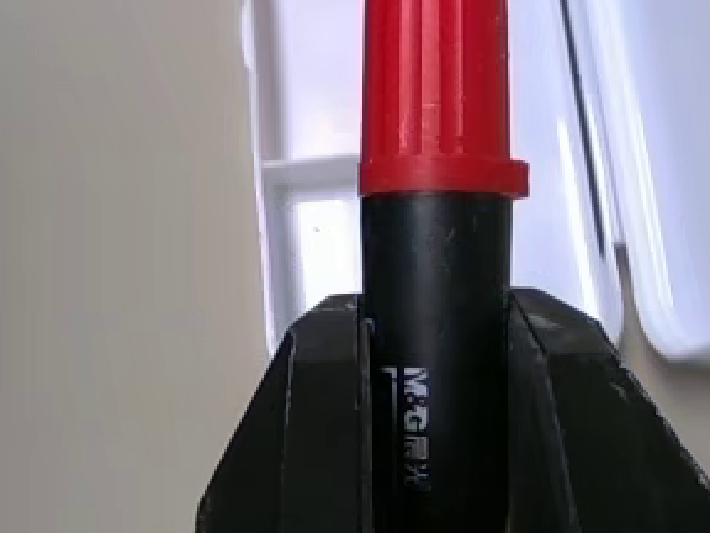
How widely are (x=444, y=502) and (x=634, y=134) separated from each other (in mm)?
157

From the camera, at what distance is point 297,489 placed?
90mm

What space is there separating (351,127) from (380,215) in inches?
5.92

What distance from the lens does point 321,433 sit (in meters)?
0.10

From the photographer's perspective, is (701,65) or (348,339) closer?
(348,339)

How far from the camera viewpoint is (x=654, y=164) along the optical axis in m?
0.24

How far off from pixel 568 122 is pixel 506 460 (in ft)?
0.53

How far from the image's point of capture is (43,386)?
0.844ft

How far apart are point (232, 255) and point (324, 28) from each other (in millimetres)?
70

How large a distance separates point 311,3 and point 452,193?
0.580ft

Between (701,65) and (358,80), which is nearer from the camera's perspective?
(701,65)

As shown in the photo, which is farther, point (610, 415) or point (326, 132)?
point (326, 132)

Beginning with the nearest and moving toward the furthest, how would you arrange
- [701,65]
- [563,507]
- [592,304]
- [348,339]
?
1. [563,507]
2. [348,339]
3. [701,65]
4. [592,304]

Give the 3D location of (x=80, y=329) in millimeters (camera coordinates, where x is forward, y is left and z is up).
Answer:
(260, 74, -17)

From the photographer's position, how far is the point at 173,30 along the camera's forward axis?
0.28m

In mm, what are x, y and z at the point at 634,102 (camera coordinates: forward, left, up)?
(248, -71, 42)

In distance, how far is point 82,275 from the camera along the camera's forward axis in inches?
10.40

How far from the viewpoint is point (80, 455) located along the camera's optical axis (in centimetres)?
25.2

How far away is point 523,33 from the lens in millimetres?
270

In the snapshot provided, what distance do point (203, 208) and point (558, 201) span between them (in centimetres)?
9.5

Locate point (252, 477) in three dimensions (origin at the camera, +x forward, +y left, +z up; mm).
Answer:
(92, 10, -20)

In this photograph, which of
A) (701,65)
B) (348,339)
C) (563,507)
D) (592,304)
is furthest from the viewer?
(592,304)

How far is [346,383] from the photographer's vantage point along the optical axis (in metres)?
0.10
